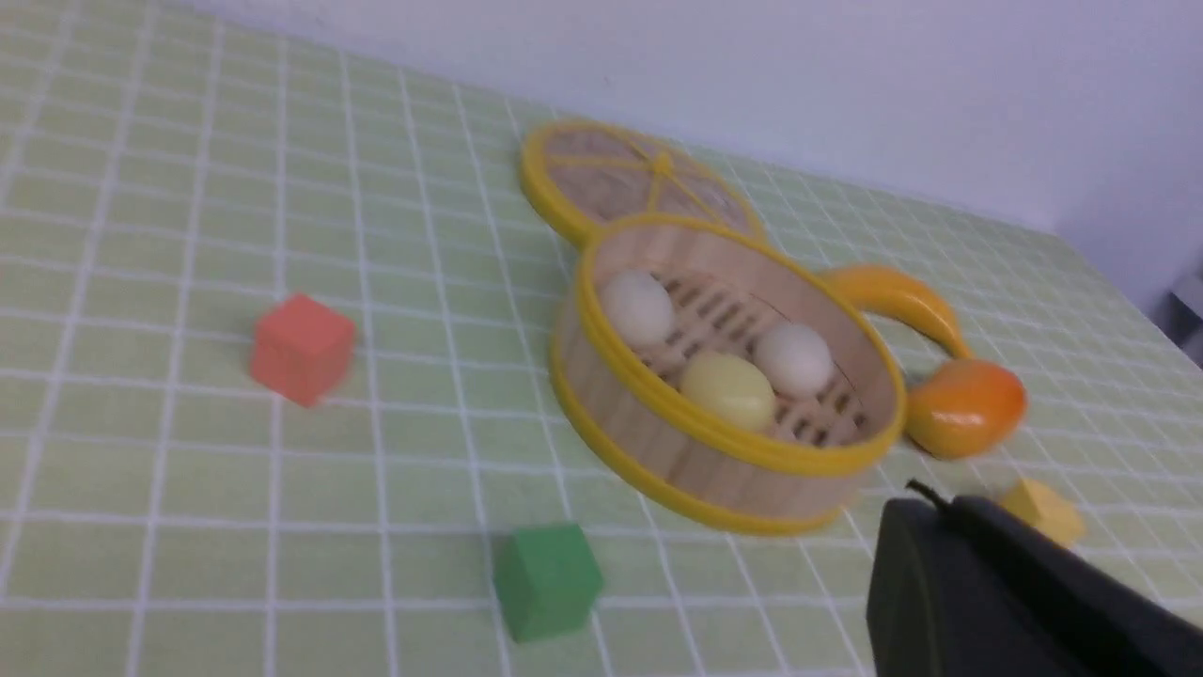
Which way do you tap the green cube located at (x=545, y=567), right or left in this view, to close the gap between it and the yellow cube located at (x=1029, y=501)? right
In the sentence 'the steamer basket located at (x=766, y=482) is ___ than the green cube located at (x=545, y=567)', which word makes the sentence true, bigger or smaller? bigger
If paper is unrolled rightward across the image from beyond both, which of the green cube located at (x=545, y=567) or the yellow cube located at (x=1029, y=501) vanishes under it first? the green cube
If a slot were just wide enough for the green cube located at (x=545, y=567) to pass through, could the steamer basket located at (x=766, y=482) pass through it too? no
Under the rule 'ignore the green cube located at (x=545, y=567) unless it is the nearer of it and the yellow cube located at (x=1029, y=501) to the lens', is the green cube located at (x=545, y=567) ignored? no
